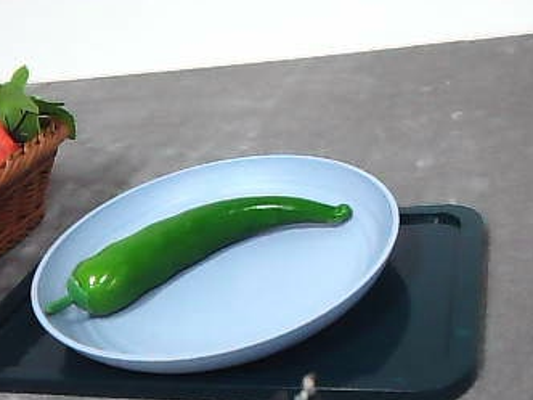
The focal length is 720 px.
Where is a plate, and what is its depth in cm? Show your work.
Pixel: (276, 286)
Opposite edges: (38, 316), (398, 214)
Size in the image = sqrt((398 - 38)^2 + (316 - 214)^2) = 374 px
Physical size ≈ 19.1 cm
Distance from the camera = focal length * physical size / size in the image = 720 * 19.1 / 374 = 36.8 cm
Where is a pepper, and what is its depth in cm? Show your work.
Pixel: (145, 259)
Opposite edges: (66, 294), (307, 199)
Size in the image = sqrt((307 - 66)^2 + (294 - 199)^2) = 259 px
Physical size ≈ 14.6 cm
Distance from the camera = focal length * physical size / size in the image = 720 * 14.6 / 259 = 40.6 cm
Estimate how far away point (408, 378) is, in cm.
30.9
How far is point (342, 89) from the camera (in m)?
0.648
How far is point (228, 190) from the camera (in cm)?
45.8
